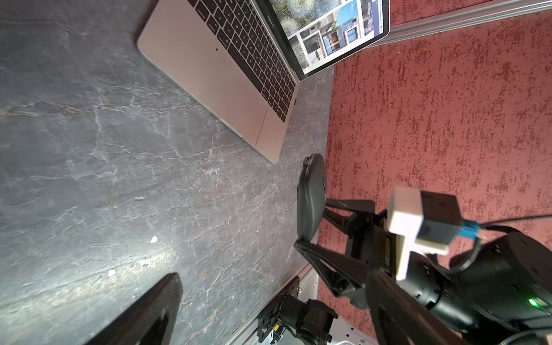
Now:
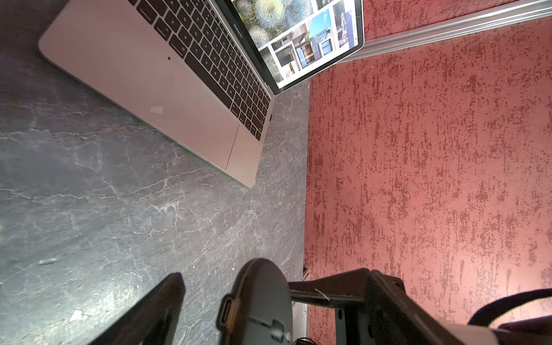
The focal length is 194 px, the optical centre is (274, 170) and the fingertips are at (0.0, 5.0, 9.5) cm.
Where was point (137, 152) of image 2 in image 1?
[192, 126]
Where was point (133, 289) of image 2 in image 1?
[187, 229]
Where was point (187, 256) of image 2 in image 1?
[224, 213]
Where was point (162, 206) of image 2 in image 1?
[207, 170]
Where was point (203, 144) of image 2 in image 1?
[239, 122]
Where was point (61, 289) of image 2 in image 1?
[146, 219]
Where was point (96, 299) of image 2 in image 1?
[165, 231]
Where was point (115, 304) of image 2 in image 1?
[177, 238]
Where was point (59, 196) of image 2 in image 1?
[145, 154]
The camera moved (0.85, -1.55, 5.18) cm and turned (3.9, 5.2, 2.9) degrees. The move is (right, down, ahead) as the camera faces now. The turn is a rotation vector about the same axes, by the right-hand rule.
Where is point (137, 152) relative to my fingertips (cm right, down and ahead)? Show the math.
Match in image 1: (192, 126)
Lens distortion: small
Corrected for the turn = (192, 126) rotated by (-3.9, -5.2, -2.9) degrees = (170, 143)
Shift in x = 170 - 137 = 33 px
Pixels from centre = 170 - 274 = -104 px
Depth = (focal length · move right - pixels from centre · move ahead) / shift = (194 · 0.85 - (-104) · 5.18) / 33 = (164.9 - (-538.72)) / 33 = 703.62 / 33 = 21.3 cm
Right of the camera = (x - centre x) · depth / focal length = (137 - 274) · 21.3 / 194 = -15.0 cm
Down from the camera = (y - centre y) · depth / focal length = (152 - 170) · 21.3 / 194 = -2.0 cm
From the fingertips = (right, down, depth) - fingertips = (-15.0, -2.0, 21.3) - (0.0, 5.0, 9.5) = (-15.0, -7.0, 11.8) cm
Between the fingers? no
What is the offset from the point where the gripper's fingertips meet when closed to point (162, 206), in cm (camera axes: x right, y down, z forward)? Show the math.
Match in image 1: (207, 170)
Lens distortion: small
Corrected for the turn = (207, 170) rotated by (-3.9, -5.2, -2.9) degrees = (187, 187)
Shift in x = 187 - 162 = 25 px
Pixels from centre = 187 - 274 = -87 px
Depth = (focal length · move right - pixels from centre · move ahead) / shift = (194 · 0.85 - (-87) · 5.18) / 25 = (164.9 - (-450.66)) / 25 = 615.56 / 25 = 24.6 cm
Right of the camera ≈ -14.2 cm
Down from the camera ≈ 4.2 cm
From the fingertips = (right, down, depth) - fingertips = (-14.2, 4.2, 24.6) - (0.0, 5.0, 9.5) = (-14.2, -0.8, 15.1) cm
Between the fingers? no
